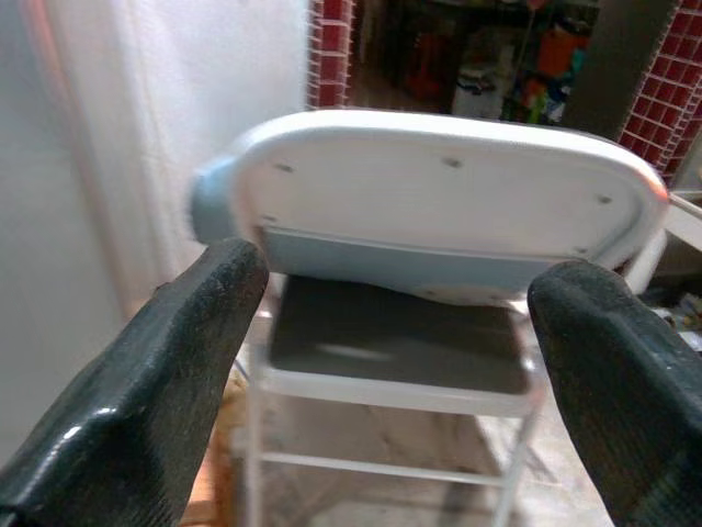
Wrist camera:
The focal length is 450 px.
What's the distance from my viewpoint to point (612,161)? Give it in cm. 37.5
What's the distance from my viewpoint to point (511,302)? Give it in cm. 69.9
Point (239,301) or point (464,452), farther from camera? point (464,452)
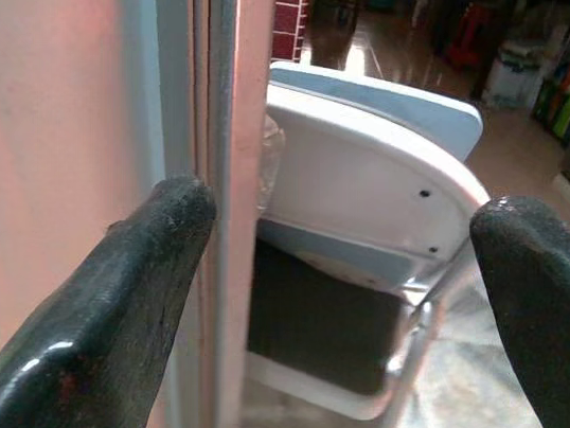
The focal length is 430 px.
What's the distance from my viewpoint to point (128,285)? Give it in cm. 6.5
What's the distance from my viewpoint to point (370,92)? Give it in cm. 67.6
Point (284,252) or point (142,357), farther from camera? point (284,252)
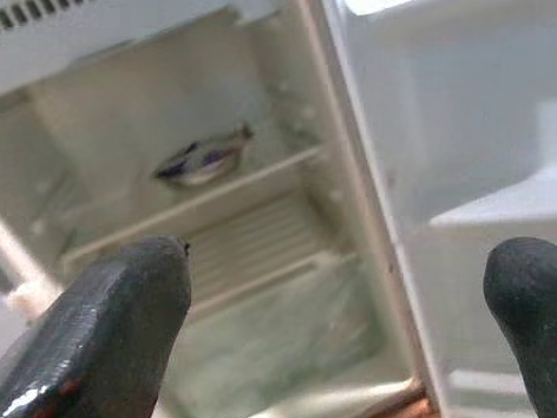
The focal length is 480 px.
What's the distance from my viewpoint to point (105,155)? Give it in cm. 87.6
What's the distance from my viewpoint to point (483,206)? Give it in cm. 45.6
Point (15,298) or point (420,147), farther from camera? point (15,298)
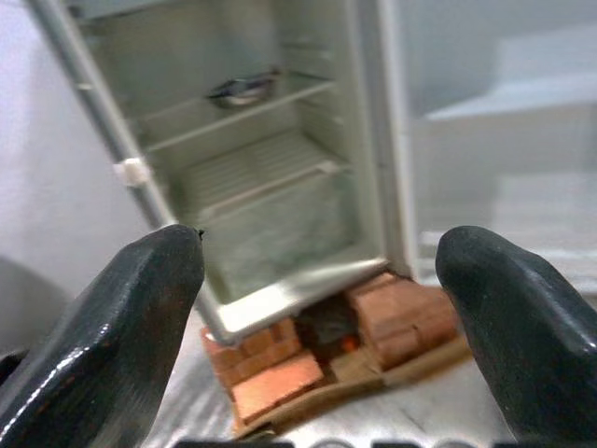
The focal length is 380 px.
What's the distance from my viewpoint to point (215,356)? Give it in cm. 84.9
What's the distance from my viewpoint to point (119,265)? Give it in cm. 7.2
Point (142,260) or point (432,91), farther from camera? point (432,91)
